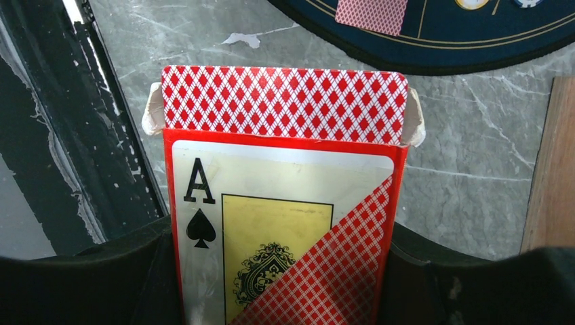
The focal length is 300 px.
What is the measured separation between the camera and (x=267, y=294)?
0.290ft

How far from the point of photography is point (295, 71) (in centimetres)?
7.3

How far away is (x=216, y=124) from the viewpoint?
77mm

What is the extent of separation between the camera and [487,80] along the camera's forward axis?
29.9 cm

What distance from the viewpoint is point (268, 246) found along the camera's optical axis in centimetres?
8.4

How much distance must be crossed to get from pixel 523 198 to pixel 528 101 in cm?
11.4

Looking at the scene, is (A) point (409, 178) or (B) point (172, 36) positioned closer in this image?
(B) point (172, 36)

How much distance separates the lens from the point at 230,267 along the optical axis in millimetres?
88

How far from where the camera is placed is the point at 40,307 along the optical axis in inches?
1.84

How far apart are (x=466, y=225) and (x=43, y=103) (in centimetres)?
46.0

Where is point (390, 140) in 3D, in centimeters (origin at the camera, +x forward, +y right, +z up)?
(7.3, 2.4, 0.5)

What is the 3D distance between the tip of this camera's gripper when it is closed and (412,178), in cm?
22.2

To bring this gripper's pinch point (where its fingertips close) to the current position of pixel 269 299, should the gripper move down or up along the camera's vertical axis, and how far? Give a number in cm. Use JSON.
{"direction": "down", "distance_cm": 2.3}

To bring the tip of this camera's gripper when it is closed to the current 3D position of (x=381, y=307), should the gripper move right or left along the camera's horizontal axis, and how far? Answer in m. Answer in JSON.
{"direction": "right", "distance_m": 0.031}

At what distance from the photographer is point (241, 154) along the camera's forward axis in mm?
78

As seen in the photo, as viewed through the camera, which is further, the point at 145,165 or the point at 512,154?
the point at 512,154

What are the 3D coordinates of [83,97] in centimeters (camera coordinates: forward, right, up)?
(27.0, -19.4, 5.9)

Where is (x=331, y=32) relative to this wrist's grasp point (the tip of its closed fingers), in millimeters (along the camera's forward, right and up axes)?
(120, 42, 137)

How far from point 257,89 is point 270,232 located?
0.039 metres

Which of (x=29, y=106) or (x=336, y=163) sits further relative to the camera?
(x=29, y=106)

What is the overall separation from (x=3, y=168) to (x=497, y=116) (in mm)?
500

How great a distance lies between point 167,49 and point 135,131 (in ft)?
0.275

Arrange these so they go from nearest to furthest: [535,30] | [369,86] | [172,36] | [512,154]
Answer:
[369,86] < [172,36] < [535,30] < [512,154]

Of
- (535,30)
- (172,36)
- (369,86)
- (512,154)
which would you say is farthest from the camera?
(512,154)

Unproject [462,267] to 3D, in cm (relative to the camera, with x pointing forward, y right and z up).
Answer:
(4.4, 2.6, -1.6)

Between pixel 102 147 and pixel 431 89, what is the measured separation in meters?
0.331

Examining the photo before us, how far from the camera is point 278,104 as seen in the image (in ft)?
0.243
